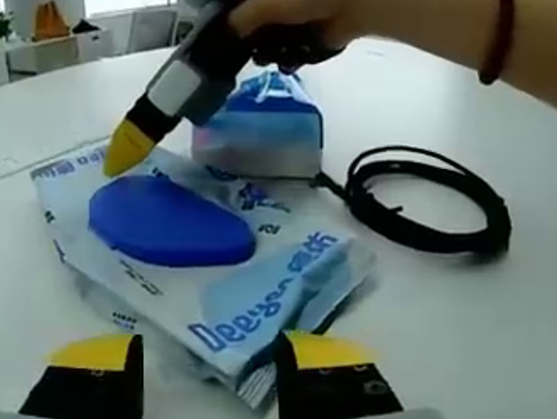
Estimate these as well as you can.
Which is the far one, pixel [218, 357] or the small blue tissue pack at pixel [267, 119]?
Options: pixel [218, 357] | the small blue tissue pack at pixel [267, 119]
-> the small blue tissue pack at pixel [267, 119]
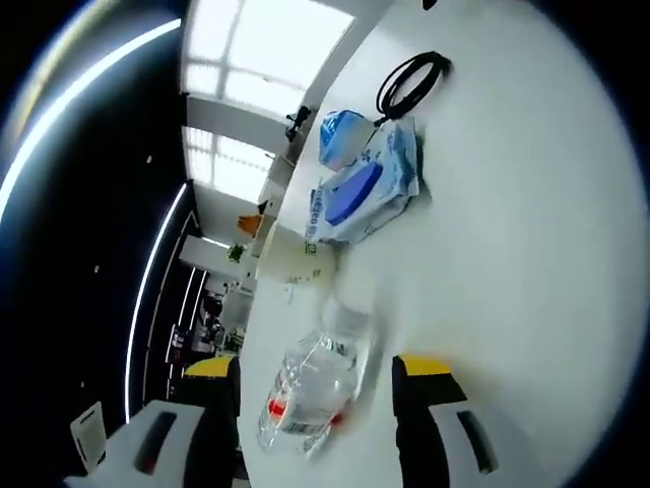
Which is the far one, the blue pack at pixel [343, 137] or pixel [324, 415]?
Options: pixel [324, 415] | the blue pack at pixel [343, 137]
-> the blue pack at pixel [343, 137]
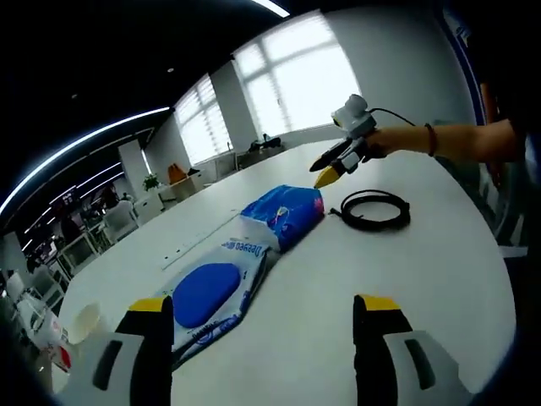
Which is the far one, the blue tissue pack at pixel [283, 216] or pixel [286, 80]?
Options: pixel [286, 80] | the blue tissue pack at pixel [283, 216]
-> pixel [286, 80]
